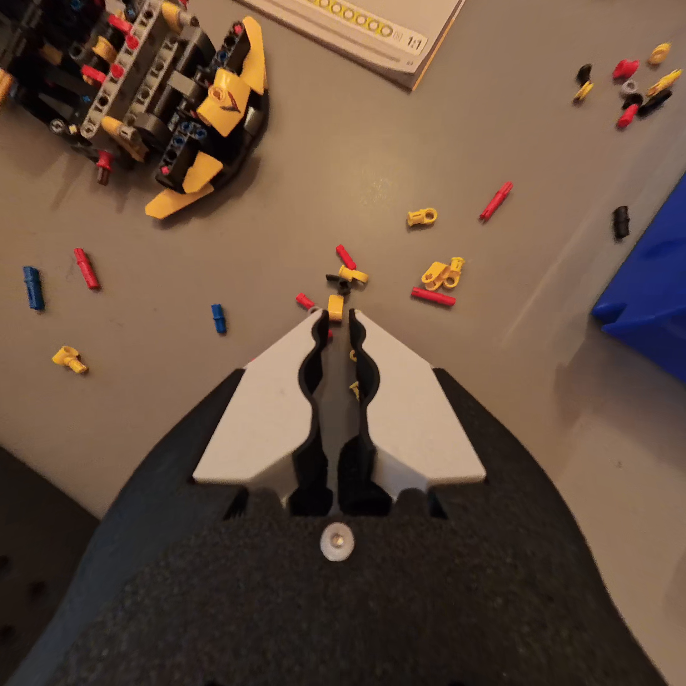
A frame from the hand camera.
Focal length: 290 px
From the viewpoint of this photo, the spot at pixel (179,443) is 7.1 centimeters away.
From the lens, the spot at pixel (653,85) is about 15.8 centimeters away.
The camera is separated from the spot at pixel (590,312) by 15.8 centimeters.
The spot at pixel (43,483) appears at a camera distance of 15.5 centimeters.
